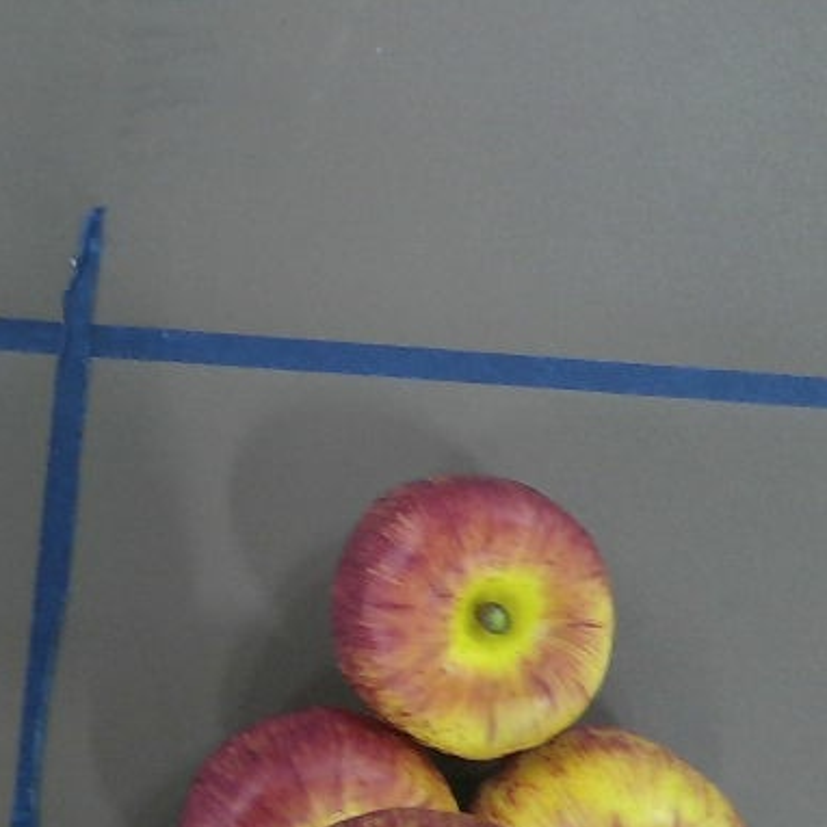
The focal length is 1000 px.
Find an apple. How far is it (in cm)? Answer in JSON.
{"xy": [475, 622], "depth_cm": 24.2}
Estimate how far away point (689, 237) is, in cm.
31.5
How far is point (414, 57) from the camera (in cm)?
31.2
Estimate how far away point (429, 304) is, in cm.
30.6
